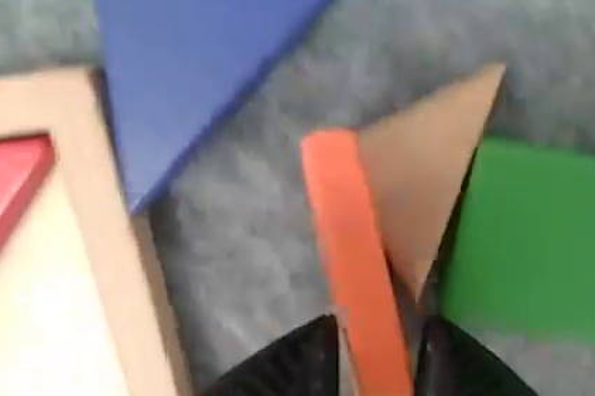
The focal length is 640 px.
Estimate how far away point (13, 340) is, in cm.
13.1
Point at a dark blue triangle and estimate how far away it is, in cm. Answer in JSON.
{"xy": [202, 7], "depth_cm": 10.4}
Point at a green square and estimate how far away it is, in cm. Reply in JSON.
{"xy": [560, 226], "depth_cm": 11.5}
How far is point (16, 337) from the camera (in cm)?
13.0
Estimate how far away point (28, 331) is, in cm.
13.0
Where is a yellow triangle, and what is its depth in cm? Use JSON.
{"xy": [419, 149], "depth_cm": 11.4}
